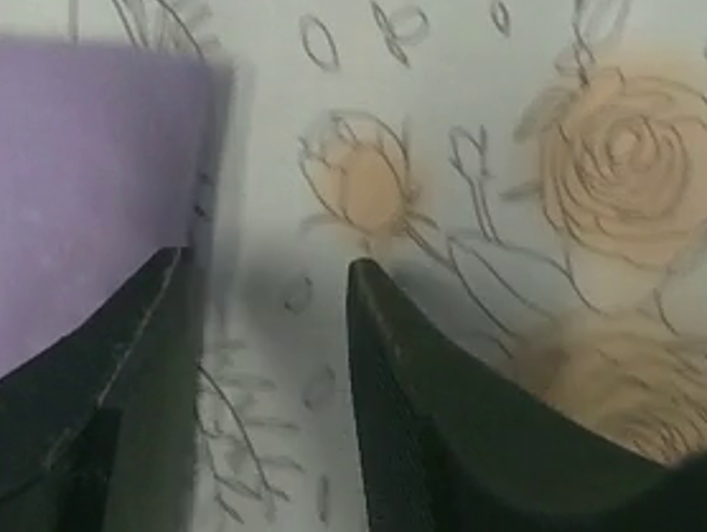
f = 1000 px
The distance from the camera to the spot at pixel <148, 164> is 5.9 inches.
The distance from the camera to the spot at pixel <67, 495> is 2.7 inches.
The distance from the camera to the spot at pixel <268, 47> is 6.0 inches.
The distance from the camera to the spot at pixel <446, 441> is 3.2 inches.
